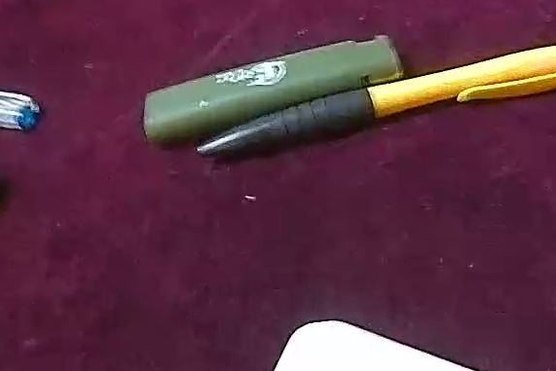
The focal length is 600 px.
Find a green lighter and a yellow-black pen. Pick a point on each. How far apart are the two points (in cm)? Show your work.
Green lighter: pixel (202, 107), depth ≈ 16.8 cm
Yellow-black pen: pixel (547, 67), depth ≈ 16.7 cm
Offset in the image plane ≈ 10.3 cm
Depth offset = 16.8 - 16.7 = 0.1 cm
Distance = sqrt(offset in the image plane^2 + depth offset^2) = sqrt(10.3^2 + 0.1^2) = 10.3 cm
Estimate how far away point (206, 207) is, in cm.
16.2
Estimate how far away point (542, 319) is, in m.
0.134
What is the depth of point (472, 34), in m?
0.189
